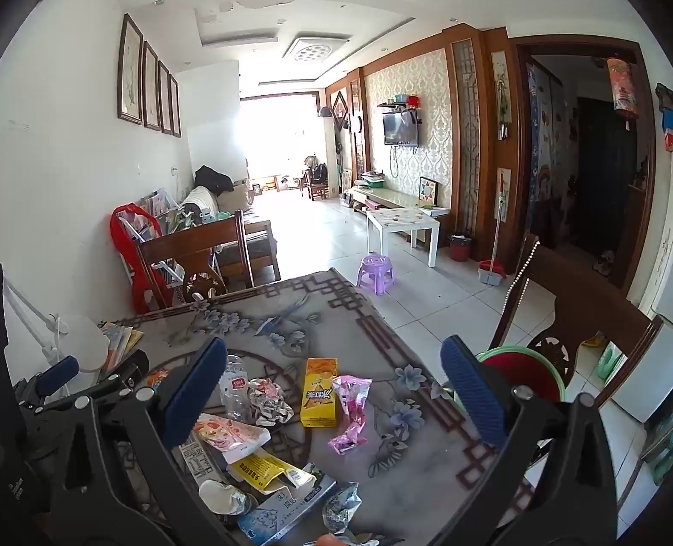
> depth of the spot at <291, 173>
approximately 16.8 feet
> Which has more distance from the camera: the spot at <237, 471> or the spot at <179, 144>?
the spot at <179, 144>
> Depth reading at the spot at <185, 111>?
approximately 8.3 feet
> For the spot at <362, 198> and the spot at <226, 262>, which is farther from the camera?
the spot at <362, 198>
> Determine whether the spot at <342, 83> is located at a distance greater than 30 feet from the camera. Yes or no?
no
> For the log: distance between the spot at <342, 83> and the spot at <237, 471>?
approximately 16.7 feet
